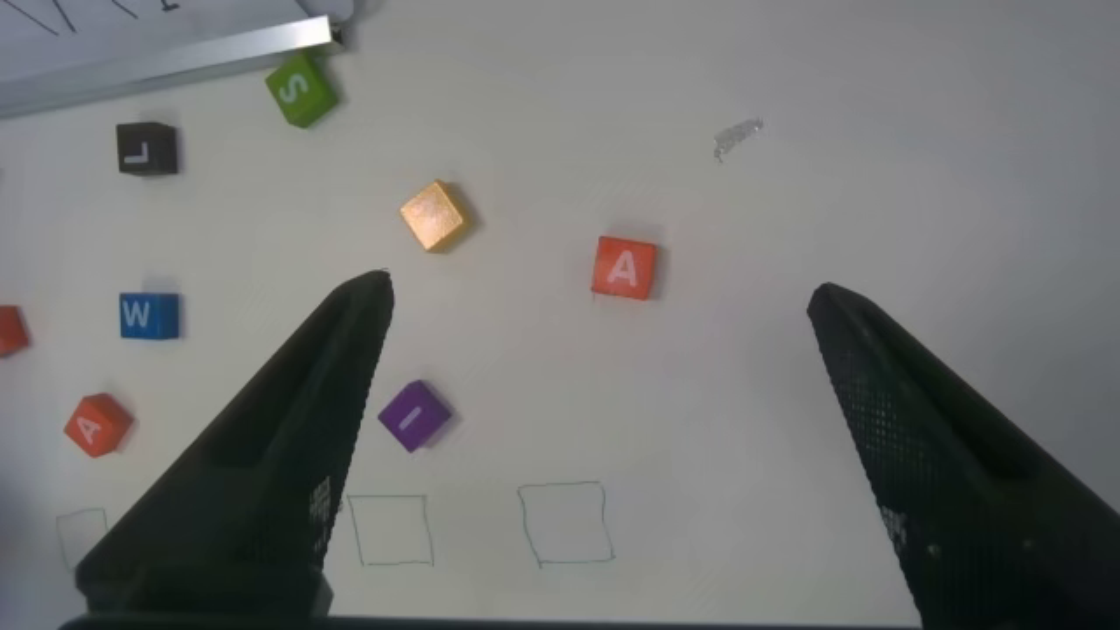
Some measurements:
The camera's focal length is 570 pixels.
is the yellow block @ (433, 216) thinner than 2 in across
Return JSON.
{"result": true}

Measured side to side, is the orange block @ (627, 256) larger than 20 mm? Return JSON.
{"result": true}

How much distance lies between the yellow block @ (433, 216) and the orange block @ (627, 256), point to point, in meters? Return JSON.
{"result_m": 0.110}

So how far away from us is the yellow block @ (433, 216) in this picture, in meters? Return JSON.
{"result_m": 0.316}

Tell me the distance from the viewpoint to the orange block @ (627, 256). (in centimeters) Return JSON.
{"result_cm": 29.8}

